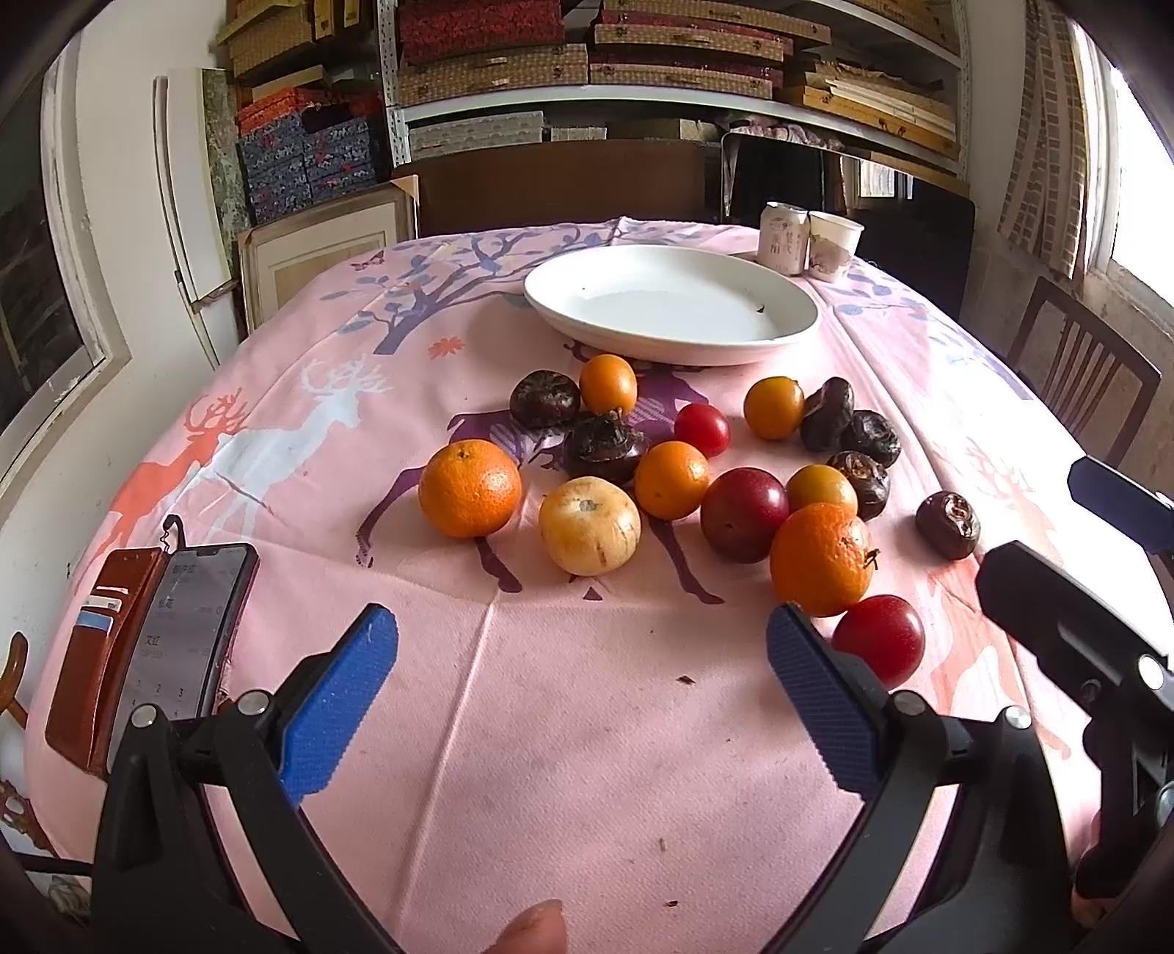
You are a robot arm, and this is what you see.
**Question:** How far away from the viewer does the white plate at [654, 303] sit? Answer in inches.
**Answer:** It's 15.3 in away.

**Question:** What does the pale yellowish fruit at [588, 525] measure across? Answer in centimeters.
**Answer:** About 3.9 cm across.

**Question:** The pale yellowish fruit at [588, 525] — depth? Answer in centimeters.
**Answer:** Roughly 17.3 cm.

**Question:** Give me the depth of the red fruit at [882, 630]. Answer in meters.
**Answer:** 0.126 m or so.

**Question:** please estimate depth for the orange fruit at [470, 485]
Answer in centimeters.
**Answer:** The orange fruit at [470, 485] sits about 18.5 cm away.

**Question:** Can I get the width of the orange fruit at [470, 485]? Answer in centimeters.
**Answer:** Close to 4.6 cm.

